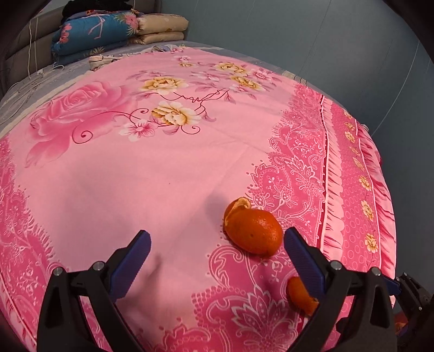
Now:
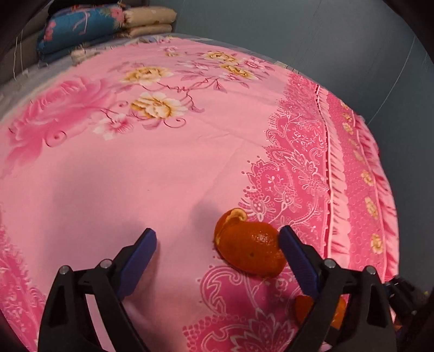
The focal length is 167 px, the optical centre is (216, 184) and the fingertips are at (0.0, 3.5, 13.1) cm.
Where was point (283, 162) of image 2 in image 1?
[283, 165]
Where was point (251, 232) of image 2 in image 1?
[252, 217]
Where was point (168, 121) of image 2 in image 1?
[185, 128]
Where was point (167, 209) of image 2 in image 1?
[182, 199]
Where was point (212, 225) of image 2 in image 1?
[222, 211]
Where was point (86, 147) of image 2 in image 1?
[113, 146]
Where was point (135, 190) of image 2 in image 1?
[156, 184]
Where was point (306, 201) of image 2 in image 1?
[302, 199]
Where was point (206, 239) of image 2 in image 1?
[215, 224]
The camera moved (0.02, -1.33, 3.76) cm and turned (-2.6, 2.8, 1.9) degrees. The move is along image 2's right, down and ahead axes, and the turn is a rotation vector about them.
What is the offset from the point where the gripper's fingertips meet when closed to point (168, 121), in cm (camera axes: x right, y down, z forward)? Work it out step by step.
Match in image 1: (185, 128)
Lens distortion: small
Corrected for the turn = (185, 128) rotated by (2.6, -2.8, -1.9) degrees = (174, 120)
Parallax in x = 174 - 168 = 6 px, too small to triangulate
Depth: about 21.9 cm
Right of the camera: about -6.9 cm
Down from the camera: about -9.0 cm
From the fingertips = (right, down, depth) - fingertips = (-6.9, -9.0, 21.9) - (0.0, 3.5, 13.1) = (-6.9, -12.5, 8.8) cm
Between the fingers? no
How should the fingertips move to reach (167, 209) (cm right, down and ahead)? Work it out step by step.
Match in image 1: (182, 199)
Lens distortion: too large to triangulate
Depth: about 14.6 cm
Right of the camera: about -4.5 cm
Down from the camera: about 2.3 cm
From the fingertips = (right, down, depth) - fingertips = (-4.5, 2.3, 14.6) - (0.0, 3.5, 13.1) = (-4.5, -1.2, 1.5) cm
Between the fingers? no
